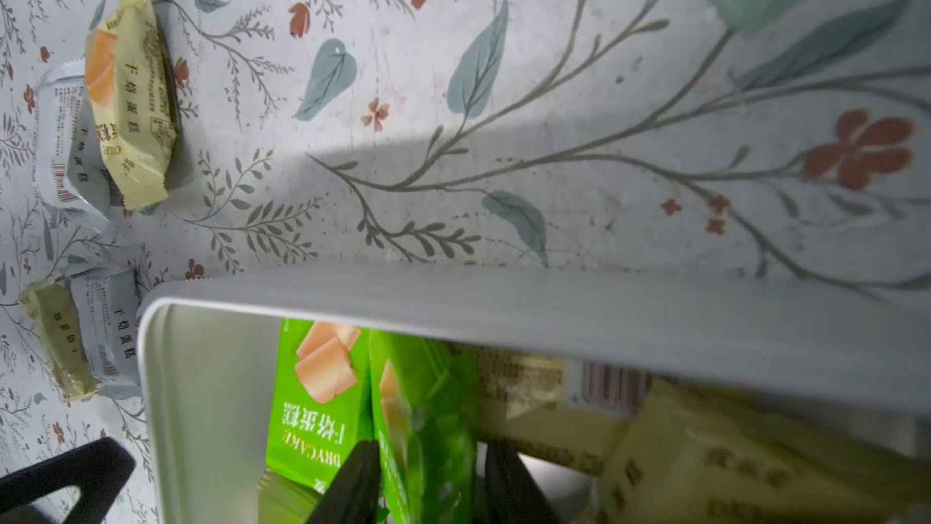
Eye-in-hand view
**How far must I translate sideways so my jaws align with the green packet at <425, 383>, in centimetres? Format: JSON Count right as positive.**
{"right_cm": -0.3}

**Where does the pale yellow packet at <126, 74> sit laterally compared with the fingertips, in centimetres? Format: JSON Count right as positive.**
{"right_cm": -14.0}

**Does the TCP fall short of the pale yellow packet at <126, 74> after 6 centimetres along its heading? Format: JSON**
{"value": true}

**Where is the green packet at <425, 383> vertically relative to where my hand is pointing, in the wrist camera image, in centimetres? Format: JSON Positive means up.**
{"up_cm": 3.0}

